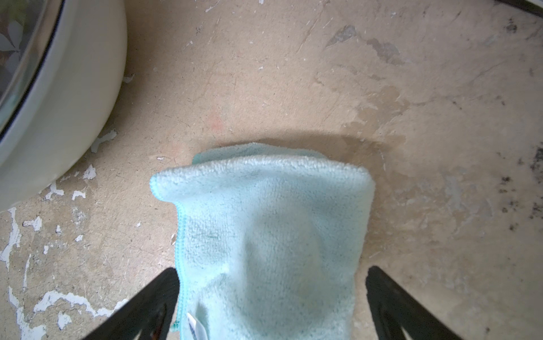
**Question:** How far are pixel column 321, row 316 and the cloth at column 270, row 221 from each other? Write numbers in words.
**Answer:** six centimetres

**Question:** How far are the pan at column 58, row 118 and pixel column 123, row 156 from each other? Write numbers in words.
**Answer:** eight centimetres

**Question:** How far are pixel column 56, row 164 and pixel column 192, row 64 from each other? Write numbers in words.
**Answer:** thirteen centimetres

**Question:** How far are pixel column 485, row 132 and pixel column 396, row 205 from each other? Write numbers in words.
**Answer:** eight centimetres

